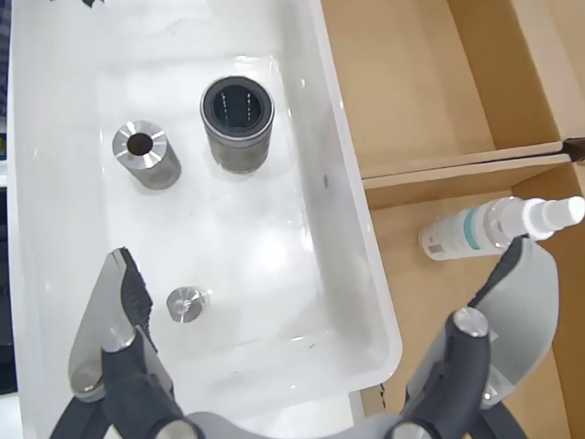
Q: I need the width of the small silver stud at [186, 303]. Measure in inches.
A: ~1.0 in
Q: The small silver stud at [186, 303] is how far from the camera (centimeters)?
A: ~21.7 cm
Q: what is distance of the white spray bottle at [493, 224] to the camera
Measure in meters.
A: ~0.208 m
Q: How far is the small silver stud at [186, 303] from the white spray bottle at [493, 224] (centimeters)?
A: ~21.5 cm
